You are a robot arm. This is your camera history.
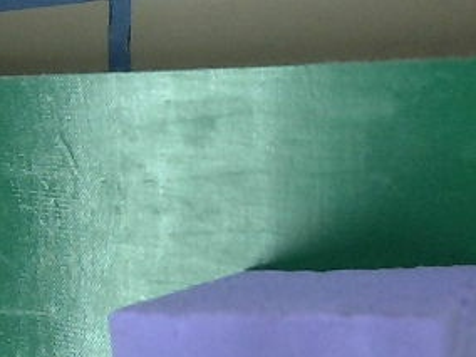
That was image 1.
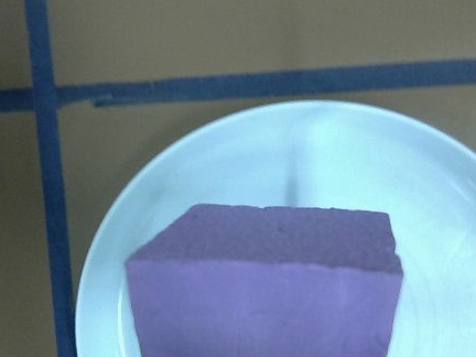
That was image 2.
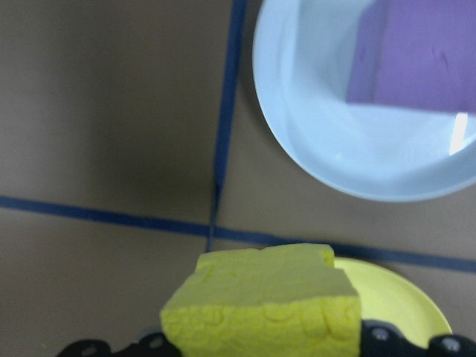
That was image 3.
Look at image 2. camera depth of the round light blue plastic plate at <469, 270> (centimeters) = 19.9
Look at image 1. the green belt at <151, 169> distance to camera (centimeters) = 20.0
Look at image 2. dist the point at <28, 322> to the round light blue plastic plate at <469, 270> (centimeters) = 19.1
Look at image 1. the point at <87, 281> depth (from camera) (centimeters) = 21.0
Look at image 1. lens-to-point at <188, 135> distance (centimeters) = 19.5
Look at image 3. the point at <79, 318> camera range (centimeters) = 28.8
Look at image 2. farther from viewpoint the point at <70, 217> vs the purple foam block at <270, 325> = point at <70, 217>
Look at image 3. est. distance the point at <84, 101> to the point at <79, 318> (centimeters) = 17.9
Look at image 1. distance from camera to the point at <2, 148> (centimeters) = 21.9
